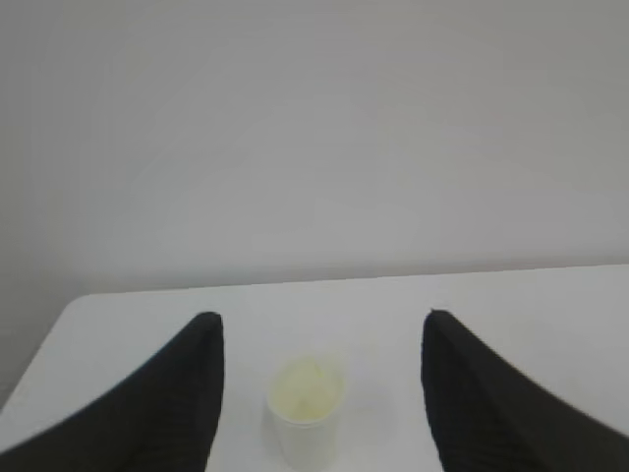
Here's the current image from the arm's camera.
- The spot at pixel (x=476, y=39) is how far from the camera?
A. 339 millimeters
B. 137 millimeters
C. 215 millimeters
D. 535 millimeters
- D. 535 millimeters
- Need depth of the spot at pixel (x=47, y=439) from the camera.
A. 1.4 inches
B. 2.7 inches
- B. 2.7 inches
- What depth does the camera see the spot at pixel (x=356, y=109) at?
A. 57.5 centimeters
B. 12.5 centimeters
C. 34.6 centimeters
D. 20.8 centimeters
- A. 57.5 centimeters
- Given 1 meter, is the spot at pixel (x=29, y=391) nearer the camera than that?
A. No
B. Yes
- B. Yes
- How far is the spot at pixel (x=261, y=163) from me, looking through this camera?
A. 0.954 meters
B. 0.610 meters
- B. 0.610 meters
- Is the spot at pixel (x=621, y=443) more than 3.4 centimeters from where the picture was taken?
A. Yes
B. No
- A. Yes
